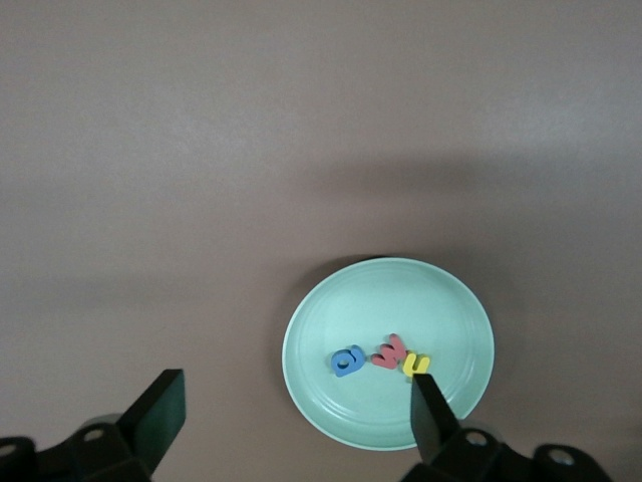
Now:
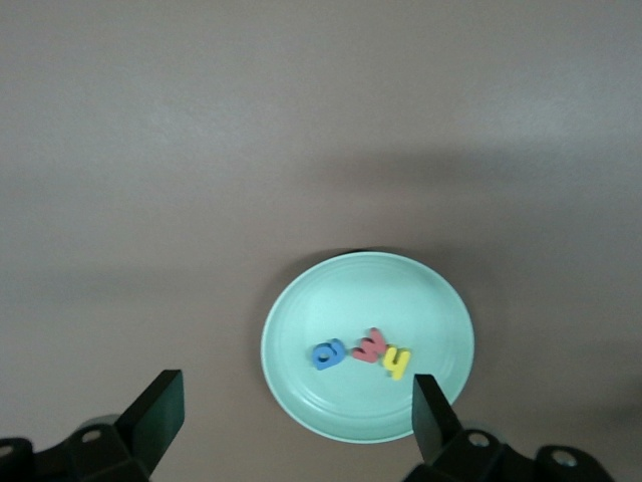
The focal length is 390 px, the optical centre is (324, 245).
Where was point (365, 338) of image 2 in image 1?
[385, 345]
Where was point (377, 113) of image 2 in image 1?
[397, 121]
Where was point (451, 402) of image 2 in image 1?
[472, 407]
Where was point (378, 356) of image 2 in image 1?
[398, 363]
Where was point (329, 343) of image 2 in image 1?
[349, 350]
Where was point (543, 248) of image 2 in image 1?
[562, 253]
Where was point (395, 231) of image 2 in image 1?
[415, 237]
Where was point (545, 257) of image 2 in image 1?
[564, 262]
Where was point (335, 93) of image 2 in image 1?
[355, 101]
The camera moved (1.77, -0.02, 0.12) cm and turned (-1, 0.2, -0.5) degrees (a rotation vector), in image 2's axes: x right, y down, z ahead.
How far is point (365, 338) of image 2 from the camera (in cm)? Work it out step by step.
In image 1: (385, 345)
Lens distortion: small
Without the rotation = (385, 345) rotated by (1, -0.2, 0.5) degrees = (383, 338)
Disparity in x = 383 - 365 = 18 px
Pixels from centre = 383 - 324 = 59 px
Depth = (focal length × move right - pixels from centre × move ahead) / disparity = (390 × 1.77 - 59 × 0.12) / 18 = (690.3 - 7.08) / 18 = 683.22 / 18 = 38.0 cm
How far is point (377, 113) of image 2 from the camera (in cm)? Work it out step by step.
In image 1: (397, 121)
Lens distortion: small
Without the rotation = (397, 121) rotated by (1, -0.2, 0.5) degrees = (397, 114)
Disparity in x = 397 - 377 = 20 px
Pixels from centre = 397 - 324 = 73 px
Depth = (focal length × move right - pixels from centre × move ahead) / disparity = (390 × 1.77 - 73 × 0.12) / 20 = (690.3 - 8.76) / 20 = 681.54 / 20 = 34.1 cm
